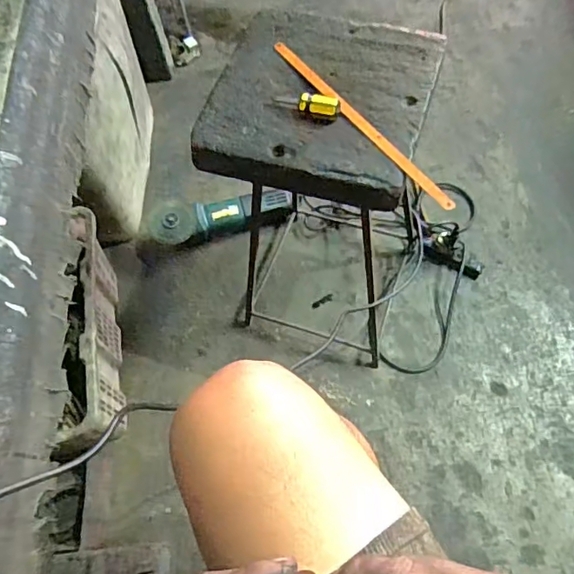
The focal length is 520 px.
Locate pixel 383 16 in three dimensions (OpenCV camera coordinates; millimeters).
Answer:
(257, -718, 1385)

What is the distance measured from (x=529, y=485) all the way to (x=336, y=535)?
643mm

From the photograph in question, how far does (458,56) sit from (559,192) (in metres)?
0.429

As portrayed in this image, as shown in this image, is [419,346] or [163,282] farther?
[163,282]

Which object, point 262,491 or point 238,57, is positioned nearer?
point 262,491

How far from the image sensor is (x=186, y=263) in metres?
1.084

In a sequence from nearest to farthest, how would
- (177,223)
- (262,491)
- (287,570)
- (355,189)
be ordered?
(287,570), (262,491), (355,189), (177,223)

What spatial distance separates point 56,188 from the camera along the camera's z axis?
0.562 m

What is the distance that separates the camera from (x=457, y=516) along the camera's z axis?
0.834 metres

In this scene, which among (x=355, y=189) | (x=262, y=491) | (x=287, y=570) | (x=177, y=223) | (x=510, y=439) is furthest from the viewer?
(x=177, y=223)

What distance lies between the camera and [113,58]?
0.912 metres

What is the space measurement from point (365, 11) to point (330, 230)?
0.710 m

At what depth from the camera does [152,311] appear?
1037 mm

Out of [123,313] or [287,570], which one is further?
[123,313]

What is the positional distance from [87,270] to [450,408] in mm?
632

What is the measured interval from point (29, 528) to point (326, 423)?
26.8cm

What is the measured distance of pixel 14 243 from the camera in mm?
480

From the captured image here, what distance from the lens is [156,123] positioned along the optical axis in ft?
4.137

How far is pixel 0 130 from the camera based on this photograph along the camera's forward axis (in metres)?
0.510

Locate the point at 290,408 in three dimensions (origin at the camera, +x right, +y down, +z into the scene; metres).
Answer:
(0.002, 0.088, 0.380)

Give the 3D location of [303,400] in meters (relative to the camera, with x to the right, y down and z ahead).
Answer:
(0.013, 0.088, 0.404)

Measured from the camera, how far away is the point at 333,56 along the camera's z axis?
624 mm

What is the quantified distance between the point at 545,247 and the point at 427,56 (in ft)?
1.917
